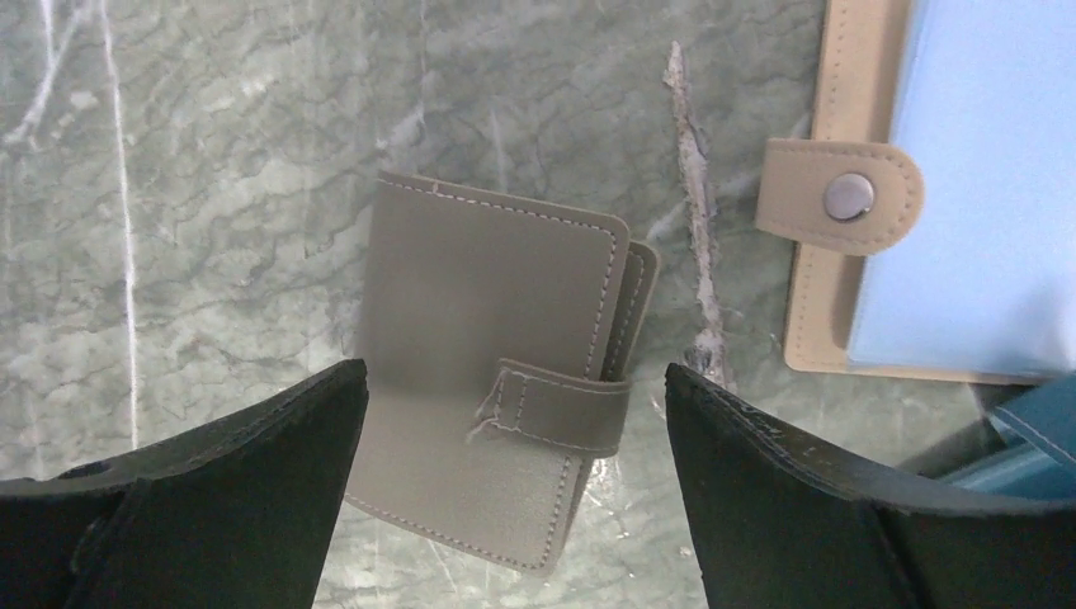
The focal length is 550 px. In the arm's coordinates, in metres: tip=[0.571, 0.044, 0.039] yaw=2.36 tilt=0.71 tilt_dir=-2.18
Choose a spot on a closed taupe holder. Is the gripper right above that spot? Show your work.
Closed taupe holder: at (494, 419)
Going straight down, the gripper lands at: (514, 372)
Gap right in the picture: about -0.004 m
Gap up in the picture: about -0.013 m
Picture right, in the arm's axes = (cos(yaw), sin(yaw)) = (cos(2.36), sin(2.36)) = (-0.710, 0.704)
Picture up, in the arm's axes = (-sin(yaw), cos(yaw)) = (-0.704, -0.710)
Move = gap right * picture right + gap up * picture up = -0.004 * (-0.710, 0.704) + (-0.013) * (-0.704, -0.710) = (0.012, 0.006) m
Goal = tip + move = (0.571, 0.044) + (0.012, 0.006) = (0.583, 0.050) m
Length of the move = sqrt(0.012^2 + 0.006^2) = 0.013 m
Lined up (within 0.02 m)? 0.013 < 0.02, so yes
